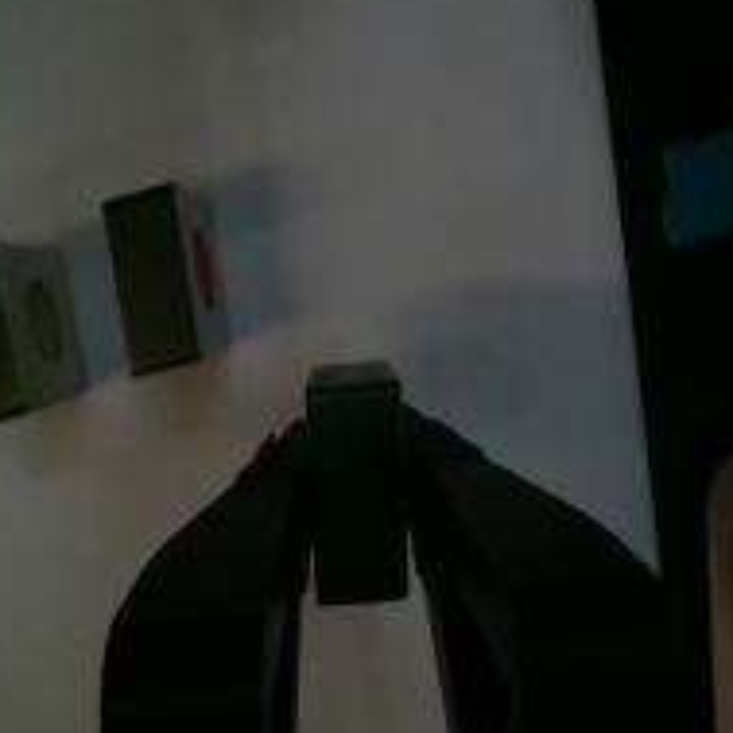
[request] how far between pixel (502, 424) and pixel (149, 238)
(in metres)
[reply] 0.113 m
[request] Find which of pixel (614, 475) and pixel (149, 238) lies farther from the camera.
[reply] Pixel (614, 475)
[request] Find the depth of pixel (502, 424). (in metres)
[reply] 0.193 m
